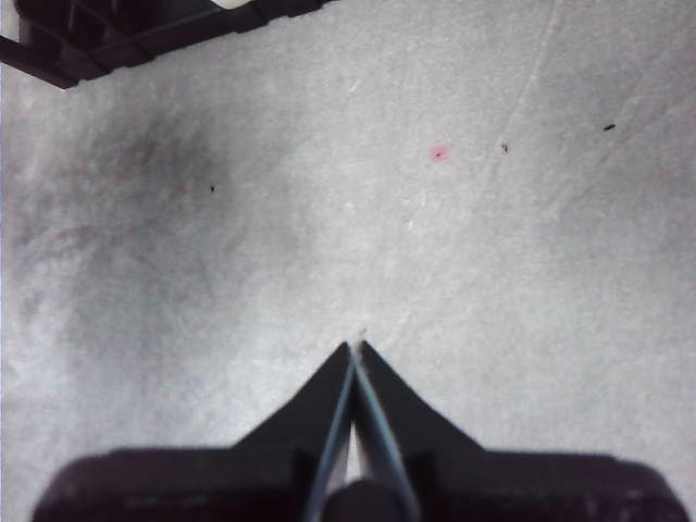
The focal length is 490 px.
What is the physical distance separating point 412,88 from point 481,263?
114 millimetres

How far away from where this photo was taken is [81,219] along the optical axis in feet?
1.259

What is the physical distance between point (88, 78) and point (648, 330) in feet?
1.391

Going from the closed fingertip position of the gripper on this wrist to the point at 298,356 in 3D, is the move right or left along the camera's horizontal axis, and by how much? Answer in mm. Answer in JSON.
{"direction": "left", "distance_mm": 37}

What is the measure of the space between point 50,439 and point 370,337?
267mm

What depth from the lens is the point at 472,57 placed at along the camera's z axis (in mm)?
286

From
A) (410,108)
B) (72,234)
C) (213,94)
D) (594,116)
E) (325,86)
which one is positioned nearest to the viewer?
(594,116)

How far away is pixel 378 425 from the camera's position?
3.52 inches

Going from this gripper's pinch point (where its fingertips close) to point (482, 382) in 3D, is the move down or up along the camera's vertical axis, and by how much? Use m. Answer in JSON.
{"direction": "down", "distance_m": 0.042}

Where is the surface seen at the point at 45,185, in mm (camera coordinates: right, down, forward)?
(-253, -60, 400)

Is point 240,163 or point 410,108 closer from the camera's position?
point 410,108

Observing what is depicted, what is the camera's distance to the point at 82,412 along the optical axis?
36.8cm

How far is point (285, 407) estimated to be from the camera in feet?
0.305

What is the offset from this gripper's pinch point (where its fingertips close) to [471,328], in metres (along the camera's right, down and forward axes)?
(0.065, 0.013, 0.142)

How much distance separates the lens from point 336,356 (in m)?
0.118

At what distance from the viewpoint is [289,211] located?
0.321 meters

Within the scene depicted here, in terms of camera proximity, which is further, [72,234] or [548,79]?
[72,234]

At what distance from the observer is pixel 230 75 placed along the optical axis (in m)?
0.345

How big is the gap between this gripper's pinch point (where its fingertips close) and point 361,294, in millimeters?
167

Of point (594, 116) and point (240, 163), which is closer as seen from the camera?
point (594, 116)

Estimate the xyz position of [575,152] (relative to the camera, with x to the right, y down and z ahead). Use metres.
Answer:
(0.117, -0.057, 0.263)

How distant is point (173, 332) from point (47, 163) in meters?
0.186

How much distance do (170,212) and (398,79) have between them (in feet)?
0.608

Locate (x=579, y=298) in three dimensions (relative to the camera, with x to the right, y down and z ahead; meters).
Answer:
(0.116, 0.020, 0.258)

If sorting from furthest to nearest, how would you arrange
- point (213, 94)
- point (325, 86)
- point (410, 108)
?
point (213, 94) > point (325, 86) > point (410, 108)

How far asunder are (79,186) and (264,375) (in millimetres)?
217

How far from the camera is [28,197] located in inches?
15.95
